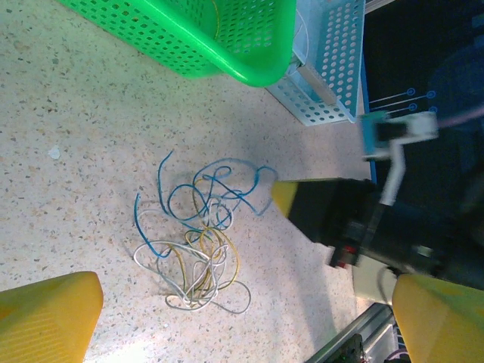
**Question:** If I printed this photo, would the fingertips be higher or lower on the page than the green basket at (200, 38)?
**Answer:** The fingertips are lower in the photo.

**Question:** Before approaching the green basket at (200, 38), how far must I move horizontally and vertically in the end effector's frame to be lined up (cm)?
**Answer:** Aligning the claw with the green basket at (200, 38) in the gripper's own frame takes 3.2 cm to the left and 6.9 cm up.

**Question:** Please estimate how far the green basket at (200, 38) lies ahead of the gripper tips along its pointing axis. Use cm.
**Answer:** That'd be 15.4 cm.

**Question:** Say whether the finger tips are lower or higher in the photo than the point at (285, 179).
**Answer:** The finger tips are lower in the photo.

